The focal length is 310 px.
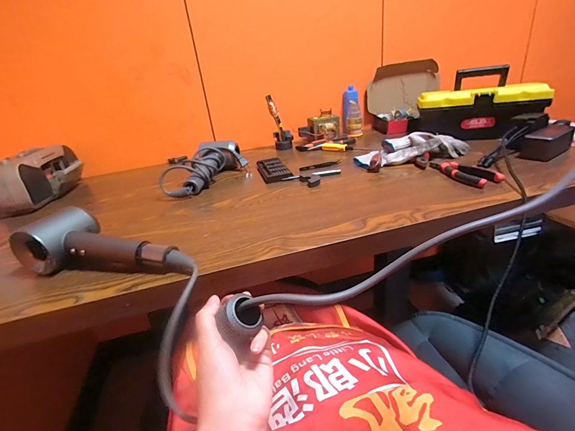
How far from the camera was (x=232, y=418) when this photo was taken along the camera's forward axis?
0.729 ft

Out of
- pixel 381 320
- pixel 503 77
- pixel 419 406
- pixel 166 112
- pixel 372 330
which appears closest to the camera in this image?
pixel 419 406

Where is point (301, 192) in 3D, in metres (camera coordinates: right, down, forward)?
(0.030, -0.049, 0.646)

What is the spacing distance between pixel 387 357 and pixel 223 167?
0.612 meters

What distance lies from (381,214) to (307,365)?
28.0 cm

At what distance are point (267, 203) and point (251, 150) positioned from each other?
0.430m

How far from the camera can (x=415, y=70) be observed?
1.027 metres

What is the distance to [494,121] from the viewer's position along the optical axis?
785 mm

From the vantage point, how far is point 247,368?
266 millimetres

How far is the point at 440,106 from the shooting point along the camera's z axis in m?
0.807

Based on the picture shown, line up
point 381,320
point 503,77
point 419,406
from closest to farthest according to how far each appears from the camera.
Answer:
point 419,406 < point 503,77 < point 381,320

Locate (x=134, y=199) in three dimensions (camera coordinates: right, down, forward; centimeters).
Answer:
(-34.5, -3.5, 69.3)

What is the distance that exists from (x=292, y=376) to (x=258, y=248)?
18.4 cm

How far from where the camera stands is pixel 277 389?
1.094 ft

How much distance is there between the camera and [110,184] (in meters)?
0.926

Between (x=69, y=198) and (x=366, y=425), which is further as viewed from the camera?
(x=69, y=198)

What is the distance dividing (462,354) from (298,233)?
0.309 m

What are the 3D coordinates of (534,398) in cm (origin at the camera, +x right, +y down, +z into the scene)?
(30.0, 22.3, 37.3)

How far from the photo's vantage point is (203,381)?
0.770 feet

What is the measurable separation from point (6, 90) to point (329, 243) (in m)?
0.921

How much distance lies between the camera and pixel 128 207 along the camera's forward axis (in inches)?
25.75

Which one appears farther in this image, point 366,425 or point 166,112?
point 166,112

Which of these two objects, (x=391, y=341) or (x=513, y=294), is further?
(x=513, y=294)
